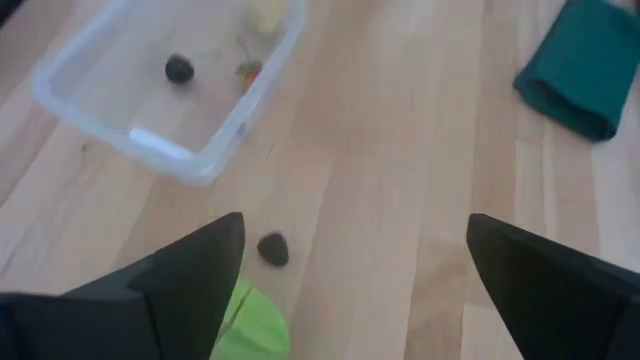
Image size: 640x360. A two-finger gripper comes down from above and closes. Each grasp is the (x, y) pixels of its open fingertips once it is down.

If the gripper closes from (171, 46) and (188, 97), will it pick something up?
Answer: Yes

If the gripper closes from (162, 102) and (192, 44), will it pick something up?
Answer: Yes

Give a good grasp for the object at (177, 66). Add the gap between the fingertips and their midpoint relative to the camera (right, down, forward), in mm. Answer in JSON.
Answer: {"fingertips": [[153, 78], [205, 69]], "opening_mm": 47, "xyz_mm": [-131, -98, 303]}

